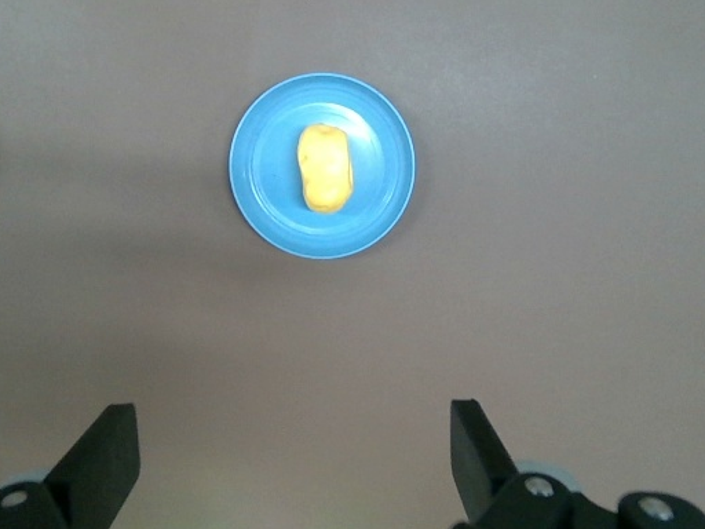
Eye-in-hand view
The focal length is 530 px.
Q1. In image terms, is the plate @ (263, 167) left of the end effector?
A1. Yes.

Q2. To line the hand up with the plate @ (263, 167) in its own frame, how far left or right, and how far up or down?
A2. Left 5.6 centimetres / up 6.5 centimetres.

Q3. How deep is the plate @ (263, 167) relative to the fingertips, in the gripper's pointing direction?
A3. 42.2 centimetres.

